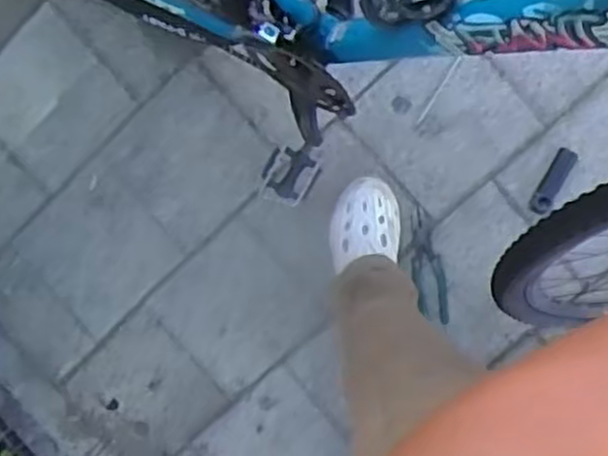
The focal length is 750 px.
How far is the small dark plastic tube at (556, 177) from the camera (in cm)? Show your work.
Edge pixels: (570, 149), (535, 214)
Real size ≈ 11.1 cm
Size in pixels = sqrt((570 - 535)^2 + (214 - 149)^2) = 74 px
Distance = focal length * real size / size in pixels = 750 * 11.1 / 74 = 112.5 cm
